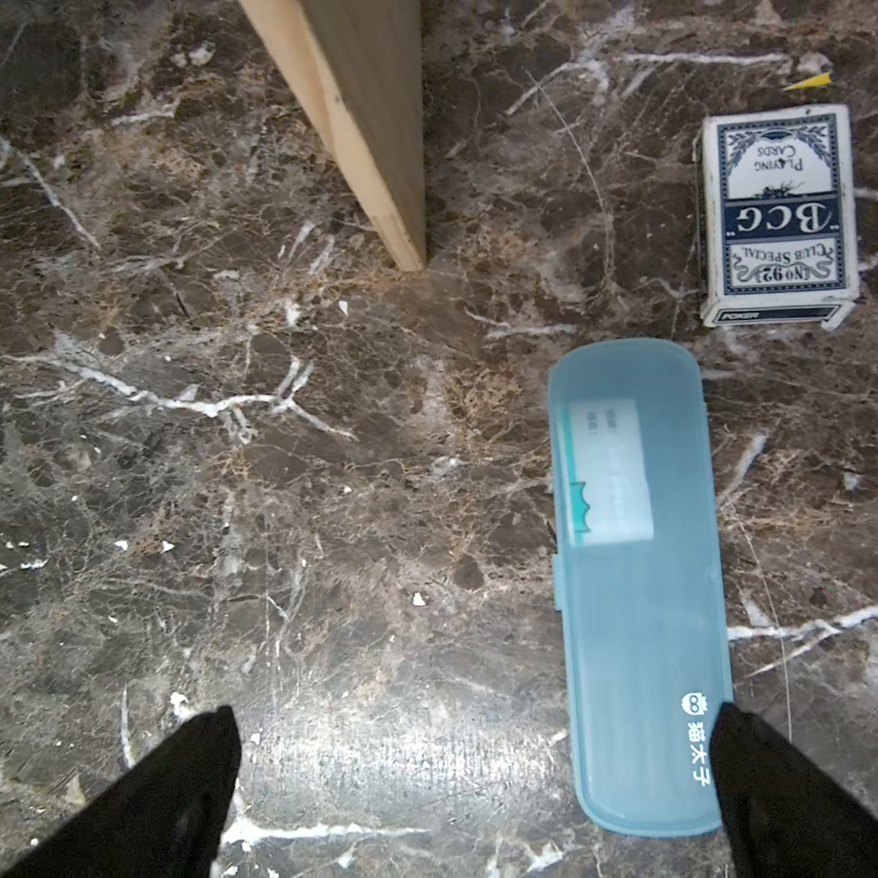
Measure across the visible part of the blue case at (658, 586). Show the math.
Physical size ≈ 7.8 cm
Opposite edges: (554, 596), (721, 581)
Size in the image = √((721 − 554)² + (596 − 581)²) = 168 px
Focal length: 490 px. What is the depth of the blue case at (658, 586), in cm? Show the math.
Depth = focal length × physical size ÷ size in the image = 490 × 7.8 ÷ 168 = 22.8 cm
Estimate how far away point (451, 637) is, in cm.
25.9
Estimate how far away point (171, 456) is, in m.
0.287
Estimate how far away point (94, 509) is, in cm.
29.1
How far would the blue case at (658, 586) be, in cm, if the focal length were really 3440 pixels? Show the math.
Depth = focal length × physical size ÷ size in the image = 3440 × 7.8 ÷ 168 = 159.7 cm
